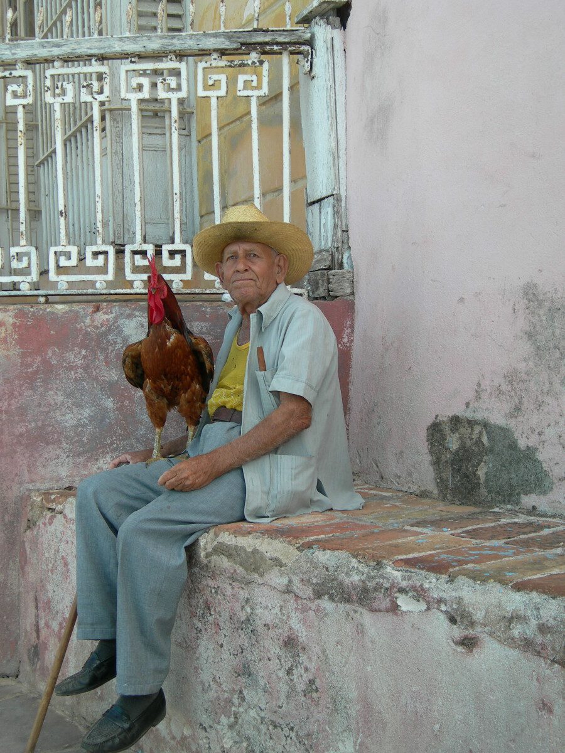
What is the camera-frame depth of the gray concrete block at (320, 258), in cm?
395.1
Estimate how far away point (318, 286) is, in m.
3.953
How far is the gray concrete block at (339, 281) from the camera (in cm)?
387.7
